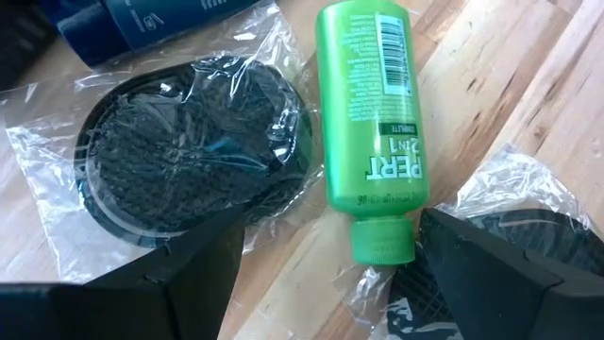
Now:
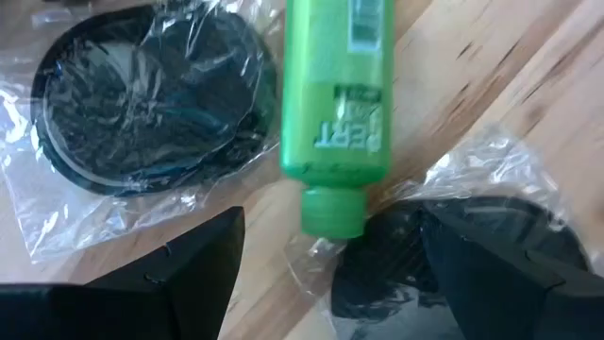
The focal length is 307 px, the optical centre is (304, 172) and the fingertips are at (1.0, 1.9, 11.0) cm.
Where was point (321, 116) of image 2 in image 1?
[367, 151]
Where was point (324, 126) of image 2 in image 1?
[373, 160]
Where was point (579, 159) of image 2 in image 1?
[586, 169]
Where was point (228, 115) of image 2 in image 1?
[270, 159]
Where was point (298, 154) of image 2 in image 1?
[350, 188]
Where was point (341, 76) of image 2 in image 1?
[380, 115]
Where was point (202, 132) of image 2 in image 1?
[246, 177]
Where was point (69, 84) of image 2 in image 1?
[116, 142]
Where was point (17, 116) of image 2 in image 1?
[62, 178]
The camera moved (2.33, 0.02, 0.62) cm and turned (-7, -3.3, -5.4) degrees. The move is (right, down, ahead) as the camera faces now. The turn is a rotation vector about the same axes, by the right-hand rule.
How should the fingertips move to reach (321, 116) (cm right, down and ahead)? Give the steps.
Match in image 1: (367, 151)
Lens distortion: small
Without the rotation = (367, 151) rotated by (7, 3.3, 5.4) degrees = (390, 119)
Shift in x = 390 − 321 = 69 px
Pixels from centre = 390 − 304 = 86 px
Depth = (focal length × move right − pixels from centre × move ahead) ÷ shift = (307 × 2.33 − 86 × 0.62) ÷ 69 = (715.31 − 53.32) ÷ 69 = 661.99 ÷ 69 = 9.6 cm
Right of the camera = (x − centre x) × depth ÷ focal length = (321 − 304) × 9.6 ÷ 307 = 0.5 cm
Down from the camera = (y − centre y) × depth ÷ focal length = (116 − 172) × 9.6 ÷ 307 = -1.8 cm
From the fingertips = (right, down, depth) − fingertips = (0.5, -1.8, 9.6) − (1.0, 1.9, 11.0) = (-0.5, -3.7, -1.4) cm
Would the fingertips close on that exact spot? no
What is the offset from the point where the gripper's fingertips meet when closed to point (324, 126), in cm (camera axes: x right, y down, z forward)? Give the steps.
Match in image 1: (373, 160)
Lens distortion: small
Without the rotation = (373, 160) rotated by (7, 3.3, 5.4) degrees = (395, 129)
Shift in x = 395 − 324 = 71 px
Pixels from centre = 395 − 304 = 91 px
Depth = (focal length × move right − pixels from centre × move ahead) ÷ shift = (307 × 2.33 − 91 × 0.62) ÷ 71 = (715.31 − 56.42) ÷ 71 = 658.89 ÷ 71 = 9.3 cm
Right of the camera = (x − centre x) × depth ÷ focal length = (324 − 304) × 9.3 ÷ 307 = 0.6 cm
Down from the camera = (y − centre y) × depth ÷ focal length = (126 − 172) × 9.3 ÷ 307 = -1.4 cm
From the fingertips = (right, down, depth) − fingertips = (0.6, -1.4, 9.3) − (1.0, 1.9, 11.0) = (-0.4, -3.3, -1.7) cm
Would the fingertips close on that exact spot? no
